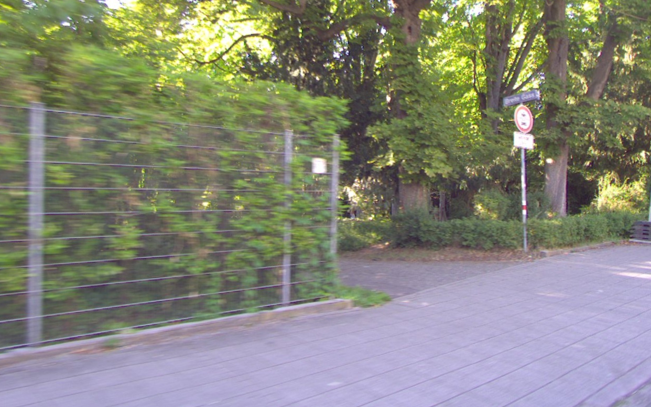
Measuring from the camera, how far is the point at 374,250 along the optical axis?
1409 centimetres

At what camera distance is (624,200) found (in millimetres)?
19046

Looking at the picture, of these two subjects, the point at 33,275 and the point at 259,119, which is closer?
the point at 33,275

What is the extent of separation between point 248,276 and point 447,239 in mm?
6436

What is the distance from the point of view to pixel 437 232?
1259 cm

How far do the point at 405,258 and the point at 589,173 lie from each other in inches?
647

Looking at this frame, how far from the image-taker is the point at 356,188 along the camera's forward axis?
15727 millimetres

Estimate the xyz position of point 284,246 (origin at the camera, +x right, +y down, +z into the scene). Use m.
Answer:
(-0.45, 0.45, 5.69)

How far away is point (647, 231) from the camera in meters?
15.0

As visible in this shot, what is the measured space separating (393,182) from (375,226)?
364cm

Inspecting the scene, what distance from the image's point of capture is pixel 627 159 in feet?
71.1

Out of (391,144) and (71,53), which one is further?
(391,144)

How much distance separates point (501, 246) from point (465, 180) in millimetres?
8459

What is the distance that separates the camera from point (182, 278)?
30.0ft

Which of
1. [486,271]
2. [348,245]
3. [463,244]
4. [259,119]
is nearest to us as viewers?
[259,119]

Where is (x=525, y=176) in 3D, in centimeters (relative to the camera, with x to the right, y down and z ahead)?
(872, -114, 2295)

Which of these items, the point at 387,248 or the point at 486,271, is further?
the point at 387,248

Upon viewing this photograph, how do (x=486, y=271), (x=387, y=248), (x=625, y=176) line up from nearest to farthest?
(x=486, y=271), (x=387, y=248), (x=625, y=176)

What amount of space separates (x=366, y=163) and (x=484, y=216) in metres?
4.83

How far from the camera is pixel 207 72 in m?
5.54

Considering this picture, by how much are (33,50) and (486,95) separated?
23.7 meters

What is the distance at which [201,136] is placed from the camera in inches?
213

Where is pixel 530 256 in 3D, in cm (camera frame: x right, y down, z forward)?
(423, 106, 1087)
